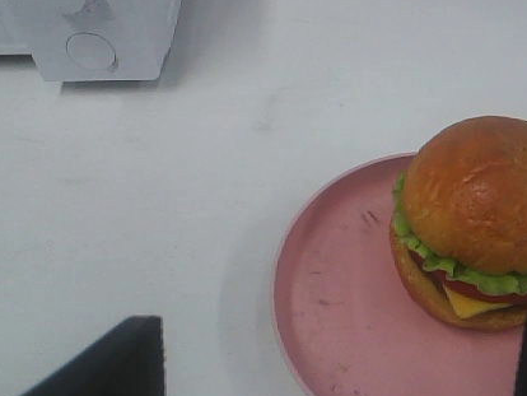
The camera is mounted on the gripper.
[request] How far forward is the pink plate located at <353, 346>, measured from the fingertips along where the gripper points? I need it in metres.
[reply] 0.218 metres.
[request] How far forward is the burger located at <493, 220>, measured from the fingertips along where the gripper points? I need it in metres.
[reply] 0.198 metres.
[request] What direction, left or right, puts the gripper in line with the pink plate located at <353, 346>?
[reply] Right.
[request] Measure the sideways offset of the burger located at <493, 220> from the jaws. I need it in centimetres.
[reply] Right by 8.3 centimetres.
